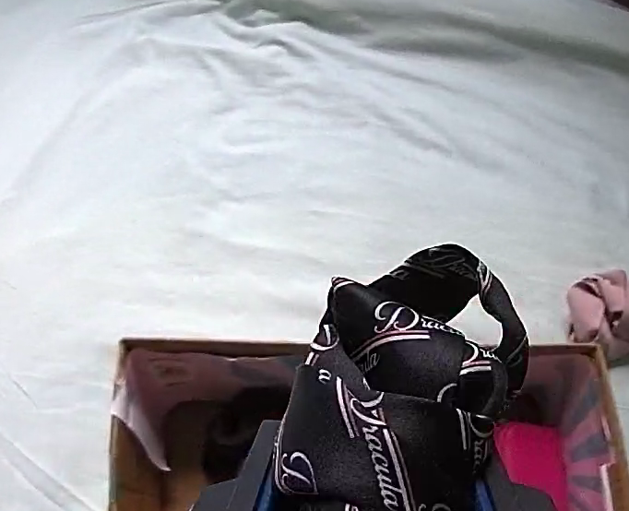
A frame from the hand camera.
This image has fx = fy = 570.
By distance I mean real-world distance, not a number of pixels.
Q: dist the point at (610,178) to the point at (552,245)? A rough figure will do. Don't use digits.
A: Thirteen centimetres.
Q: What depth does the camera see the point at (526,90) at? A rough figure will do. Don't use digits.
A: Fifty-nine centimetres.
Q: Say whether the point at (610,178) is located less than 40 centimetres from the camera that shot this.
A: No.
Q: Compute the norm of the vector from the point at (526,90) to the point at (388,506). A rough figure will do. Don't use digits.
A: Sixty centimetres.
Q: Is the point at (129,399) farther from the camera than the point at (552,245), or is it the other way around?
A: The point at (552,245).
Q: camera to the point at (209,368) distance pls
A rough figure will do. Don't use digits.
A: Thirty-four centimetres.
